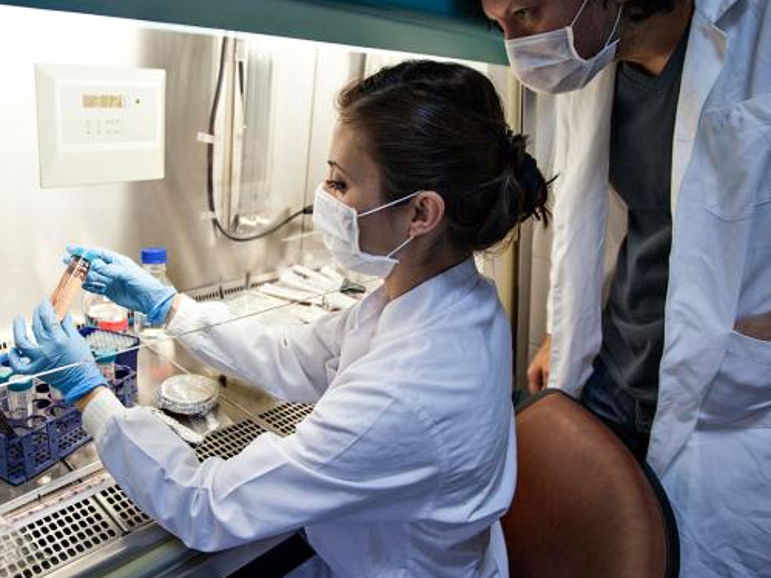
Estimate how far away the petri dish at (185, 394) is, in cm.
116.9
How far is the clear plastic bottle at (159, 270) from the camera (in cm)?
138.1
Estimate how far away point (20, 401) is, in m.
0.985
